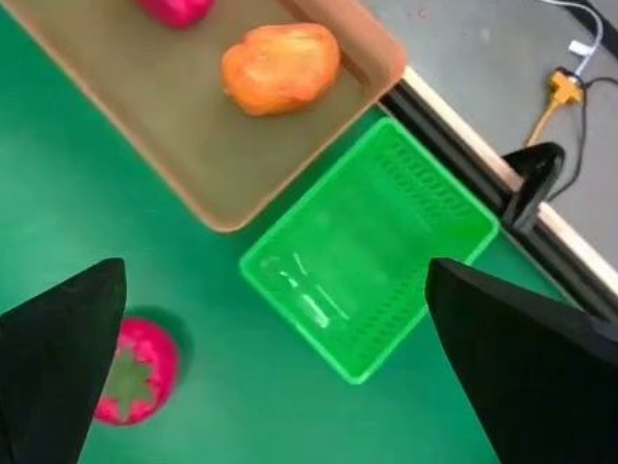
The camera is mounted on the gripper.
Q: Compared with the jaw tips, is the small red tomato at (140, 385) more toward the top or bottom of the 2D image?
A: bottom
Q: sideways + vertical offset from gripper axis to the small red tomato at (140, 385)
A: 7.5 centimeters to the left and 15.0 centimeters down
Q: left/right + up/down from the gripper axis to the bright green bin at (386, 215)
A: 10.3 centimeters to the right and 8.3 centimeters down
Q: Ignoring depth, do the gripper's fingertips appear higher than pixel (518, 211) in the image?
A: no
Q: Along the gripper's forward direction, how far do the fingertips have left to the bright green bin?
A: 24.9 centimeters
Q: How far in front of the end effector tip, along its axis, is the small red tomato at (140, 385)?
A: 13.3 centimeters
